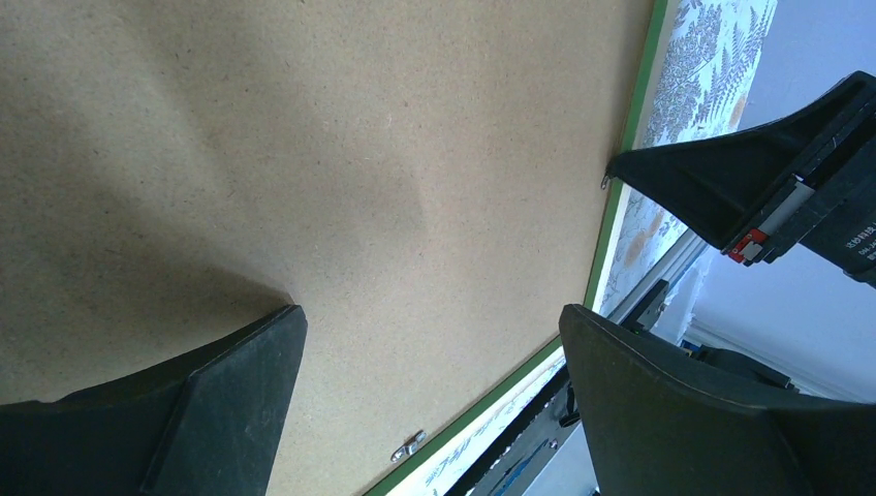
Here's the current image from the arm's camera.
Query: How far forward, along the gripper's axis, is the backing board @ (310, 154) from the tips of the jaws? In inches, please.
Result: 0.8
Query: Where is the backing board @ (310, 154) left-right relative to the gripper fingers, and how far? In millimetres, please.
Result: 35 to the left
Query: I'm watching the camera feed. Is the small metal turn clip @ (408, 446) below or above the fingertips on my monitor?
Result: below
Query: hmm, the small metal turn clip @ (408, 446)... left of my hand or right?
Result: left
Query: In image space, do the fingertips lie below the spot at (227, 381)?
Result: no
